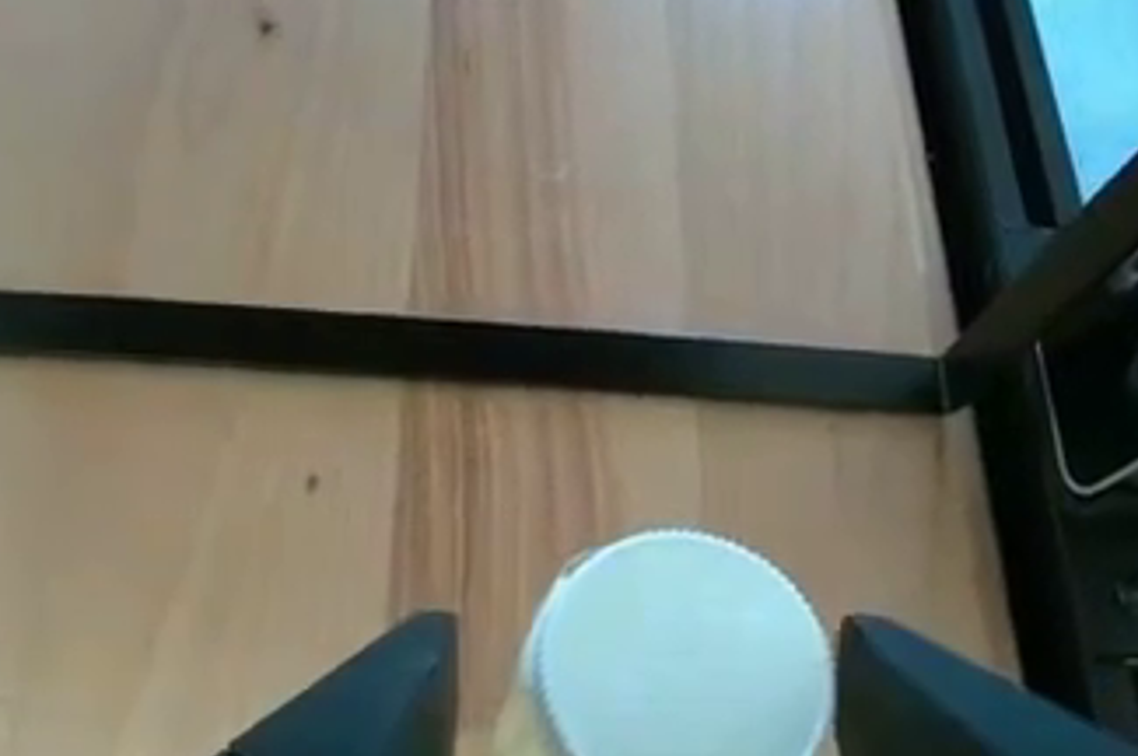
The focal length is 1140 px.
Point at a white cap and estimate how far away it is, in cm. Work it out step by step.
Location: (677, 649)
Endpoints: (558, 740), (815, 611)
Apparent size = √((815 - 558)² + (740 - 611)²) = 288 px
Actual size ≈ 2.5 cm
Depth = focal length · actual size / apparent size = 1140 · 2.5 / 288 = 9.9 cm
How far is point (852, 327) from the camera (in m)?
0.20
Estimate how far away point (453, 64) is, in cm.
21.3
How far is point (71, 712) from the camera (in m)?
0.15
